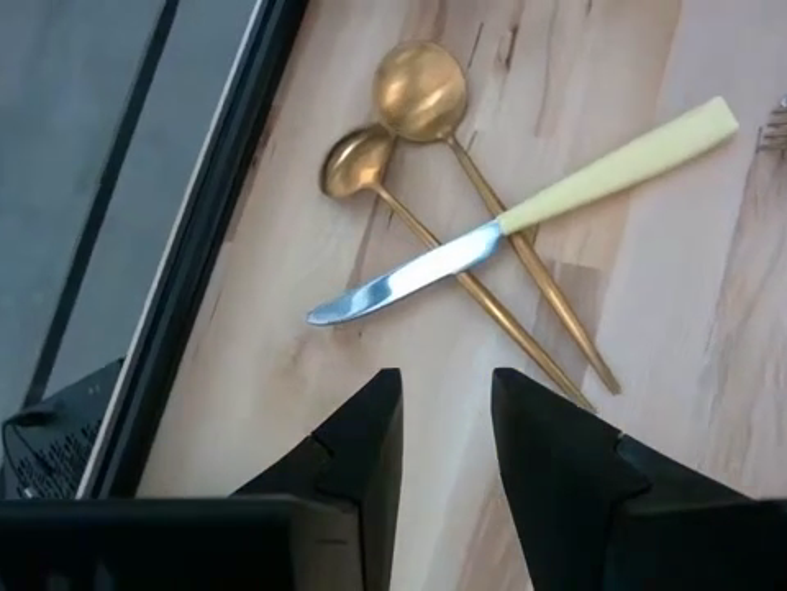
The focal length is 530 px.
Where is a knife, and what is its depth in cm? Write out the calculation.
Position in the image: (676, 142)
Edges: (329, 324), (730, 114)
Size in pixels = √((730 − 329)² + (324 − 114)²) = 453 px
Real size ≈ 21.4 cm
Depth = focal length × real size ÷ size in pixels = 530 × 21.4 ÷ 453 = 25.0 cm
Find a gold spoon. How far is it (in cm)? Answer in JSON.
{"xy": [420, 81], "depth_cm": 27.7}
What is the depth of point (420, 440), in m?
0.260
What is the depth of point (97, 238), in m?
1.624
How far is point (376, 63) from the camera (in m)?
0.319
